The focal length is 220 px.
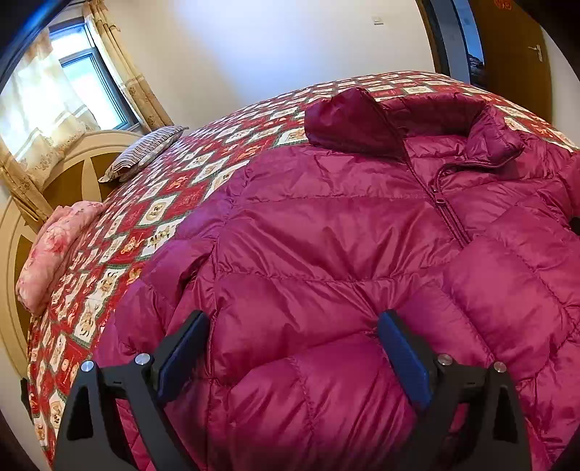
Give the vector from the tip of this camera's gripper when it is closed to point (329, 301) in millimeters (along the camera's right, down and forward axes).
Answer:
(20, -6, -16)

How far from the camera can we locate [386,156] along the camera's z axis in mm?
177

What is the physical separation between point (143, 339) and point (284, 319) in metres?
0.09

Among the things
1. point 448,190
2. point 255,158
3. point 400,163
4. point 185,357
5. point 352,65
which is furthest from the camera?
point 352,65

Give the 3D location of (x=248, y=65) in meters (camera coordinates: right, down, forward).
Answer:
(-0.357, -1.474, 1.325)

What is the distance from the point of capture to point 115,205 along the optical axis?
2.180ft

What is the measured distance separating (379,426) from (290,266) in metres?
0.10

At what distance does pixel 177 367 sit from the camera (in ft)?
0.24

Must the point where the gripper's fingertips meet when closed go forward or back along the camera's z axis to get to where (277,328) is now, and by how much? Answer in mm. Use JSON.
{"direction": "back", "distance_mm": 25}

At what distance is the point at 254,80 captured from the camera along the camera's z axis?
1.42 m

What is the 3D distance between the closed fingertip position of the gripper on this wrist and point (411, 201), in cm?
11.1

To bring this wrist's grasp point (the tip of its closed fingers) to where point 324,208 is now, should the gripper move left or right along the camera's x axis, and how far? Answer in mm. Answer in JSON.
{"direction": "right", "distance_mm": 22}

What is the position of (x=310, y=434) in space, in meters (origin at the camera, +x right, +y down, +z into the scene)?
(0.008, 0.081, 0.071)

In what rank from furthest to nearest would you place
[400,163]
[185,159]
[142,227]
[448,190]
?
[185,159] > [142,227] > [400,163] > [448,190]

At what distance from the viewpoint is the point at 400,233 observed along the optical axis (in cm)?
12.8

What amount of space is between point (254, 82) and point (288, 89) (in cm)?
29.3

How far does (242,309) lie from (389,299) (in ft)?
0.26

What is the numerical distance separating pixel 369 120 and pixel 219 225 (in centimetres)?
15.6

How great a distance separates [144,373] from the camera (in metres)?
0.06

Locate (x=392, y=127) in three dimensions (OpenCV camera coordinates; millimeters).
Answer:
(88, -106, 162)

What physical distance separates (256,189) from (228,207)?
0.093ft

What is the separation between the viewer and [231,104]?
1604 millimetres

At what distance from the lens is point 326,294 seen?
0.12m

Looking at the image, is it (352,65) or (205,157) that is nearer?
(205,157)

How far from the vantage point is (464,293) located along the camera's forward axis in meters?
0.09

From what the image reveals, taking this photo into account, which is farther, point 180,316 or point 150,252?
point 150,252
